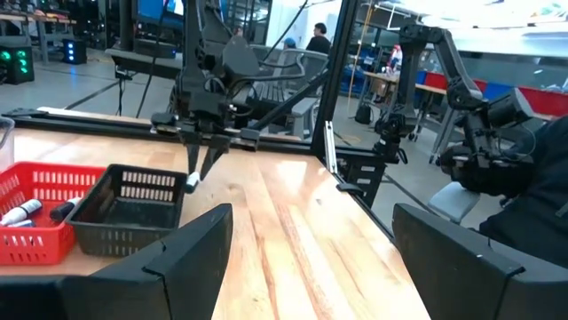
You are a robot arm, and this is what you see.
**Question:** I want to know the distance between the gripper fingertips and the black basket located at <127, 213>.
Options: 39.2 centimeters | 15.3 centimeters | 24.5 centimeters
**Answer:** 39.2 centimeters

